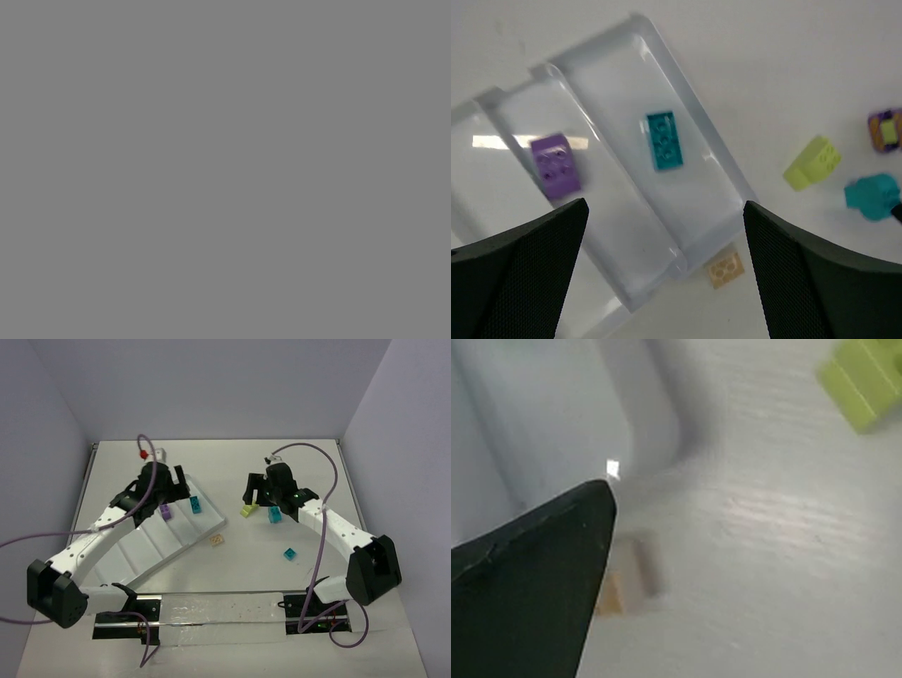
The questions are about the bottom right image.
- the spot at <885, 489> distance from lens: 27.0cm.
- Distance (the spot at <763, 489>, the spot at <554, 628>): 18.4cm.
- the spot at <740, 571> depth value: 31.2cm.
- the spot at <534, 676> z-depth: 11.9cm.
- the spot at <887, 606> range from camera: 28.0cm.
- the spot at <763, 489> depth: 29.8cm.
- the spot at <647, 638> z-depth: 34.5cm.
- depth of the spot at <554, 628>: 12.7cm.
